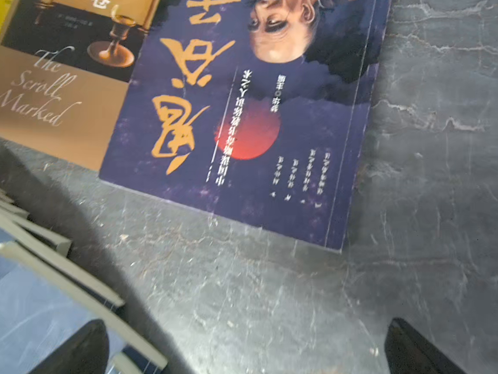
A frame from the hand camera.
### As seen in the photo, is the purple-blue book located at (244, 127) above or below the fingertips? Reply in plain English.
The purple-blue book located at (244, 127) appears above the fingertips in the photo.

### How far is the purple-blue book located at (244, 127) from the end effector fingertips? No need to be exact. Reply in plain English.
About 4 inches.

